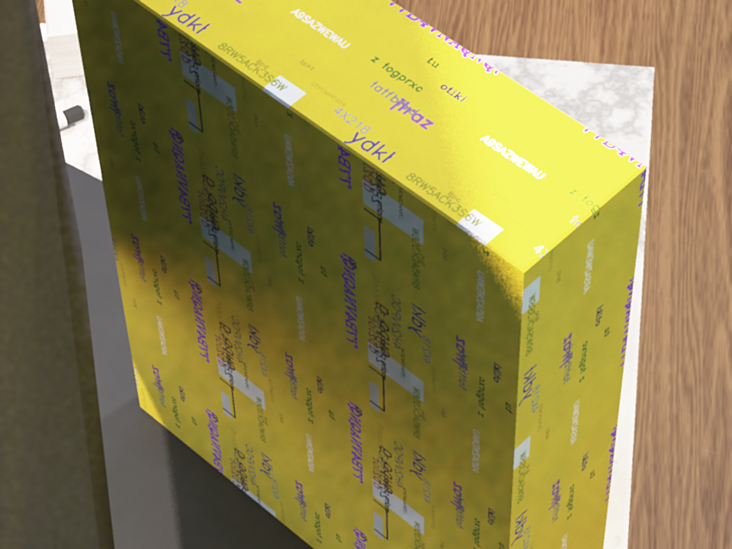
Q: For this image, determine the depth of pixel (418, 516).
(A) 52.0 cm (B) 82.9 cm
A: B
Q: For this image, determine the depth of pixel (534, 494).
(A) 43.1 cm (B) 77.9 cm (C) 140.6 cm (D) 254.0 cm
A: B
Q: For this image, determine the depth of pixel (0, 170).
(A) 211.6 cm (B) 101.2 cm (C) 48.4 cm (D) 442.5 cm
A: C
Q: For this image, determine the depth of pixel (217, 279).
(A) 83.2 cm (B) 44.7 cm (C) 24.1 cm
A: A
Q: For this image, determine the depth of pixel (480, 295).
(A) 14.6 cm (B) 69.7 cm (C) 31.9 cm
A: B
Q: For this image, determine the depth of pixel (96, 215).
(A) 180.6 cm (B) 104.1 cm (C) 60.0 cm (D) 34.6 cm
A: B
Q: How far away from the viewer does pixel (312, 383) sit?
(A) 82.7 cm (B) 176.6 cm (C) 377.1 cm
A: A
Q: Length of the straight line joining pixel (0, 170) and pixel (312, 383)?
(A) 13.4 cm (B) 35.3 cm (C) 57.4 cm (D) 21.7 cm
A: B
